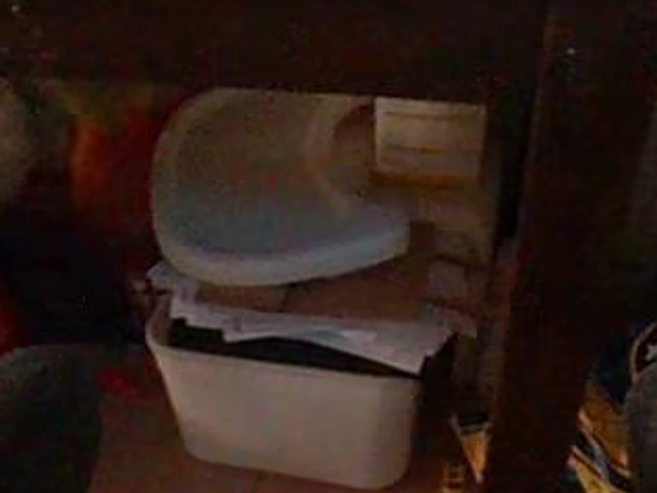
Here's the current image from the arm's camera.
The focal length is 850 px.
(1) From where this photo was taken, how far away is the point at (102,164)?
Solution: approximately 1156 mm
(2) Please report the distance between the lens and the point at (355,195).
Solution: approximately 989 mm
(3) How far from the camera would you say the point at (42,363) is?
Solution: approximately 88 mm
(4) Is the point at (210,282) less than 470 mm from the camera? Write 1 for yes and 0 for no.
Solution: 0
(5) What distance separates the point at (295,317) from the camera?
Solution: approximately 893 mm
